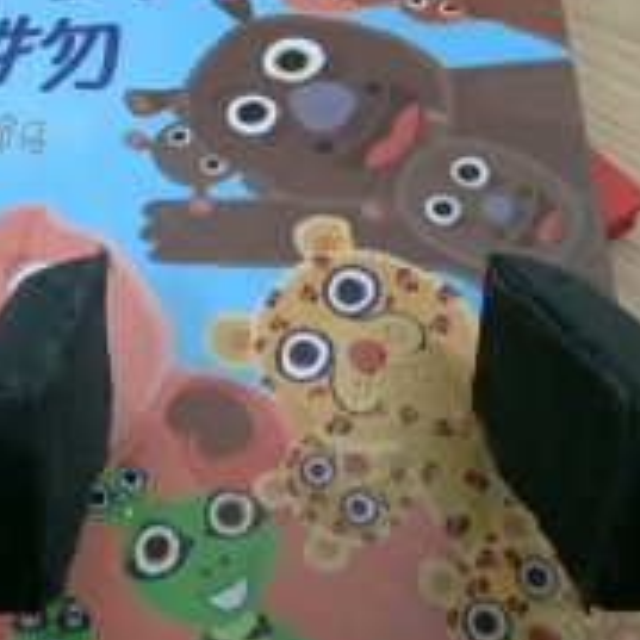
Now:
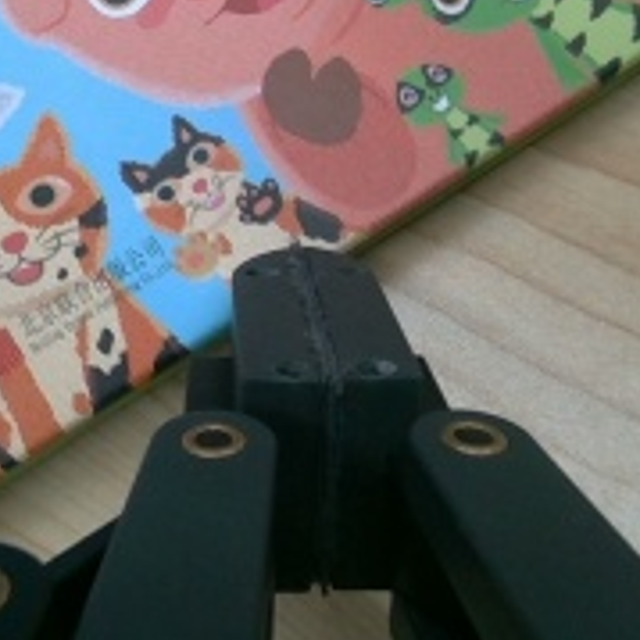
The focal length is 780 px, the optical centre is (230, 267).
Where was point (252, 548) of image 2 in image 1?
on the gripper
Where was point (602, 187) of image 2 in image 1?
hidden
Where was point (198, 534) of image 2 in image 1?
on the gripper
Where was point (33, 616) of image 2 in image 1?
on the gripper
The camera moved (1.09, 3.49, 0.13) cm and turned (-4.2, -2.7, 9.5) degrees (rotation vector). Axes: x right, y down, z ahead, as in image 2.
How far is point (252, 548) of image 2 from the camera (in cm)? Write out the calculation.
Same point in image 1: it moves with the camera, so can't triangulate
Estimated depth: about 5.5 cm
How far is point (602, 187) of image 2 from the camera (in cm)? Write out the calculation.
Same point in image 1: hidden, so can't triangulate
Estimated depth: about 11.7 cm
